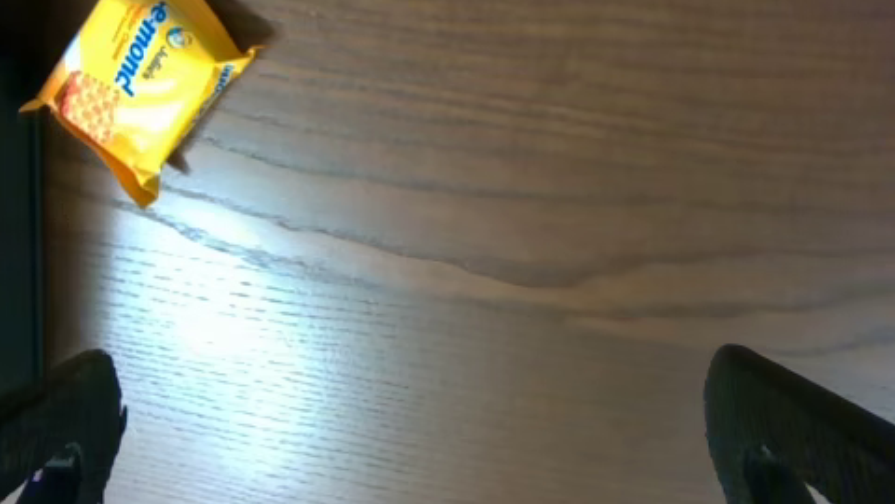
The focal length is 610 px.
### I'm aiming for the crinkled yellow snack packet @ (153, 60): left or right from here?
left

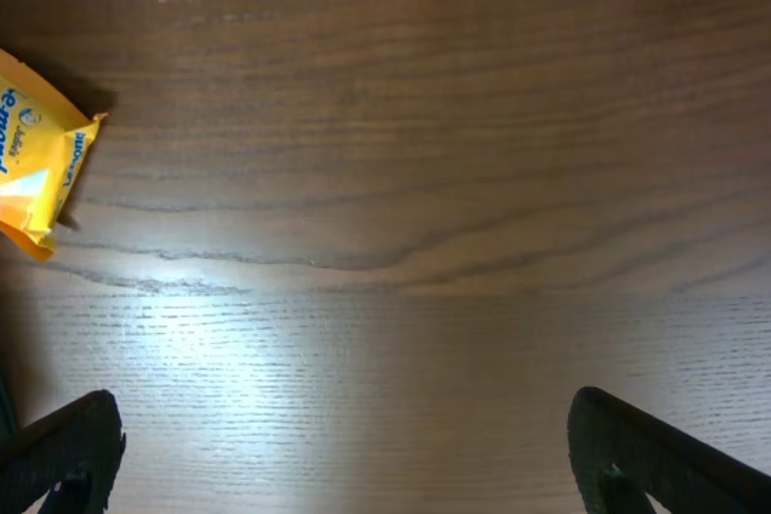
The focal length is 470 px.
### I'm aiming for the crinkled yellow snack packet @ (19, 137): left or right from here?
left

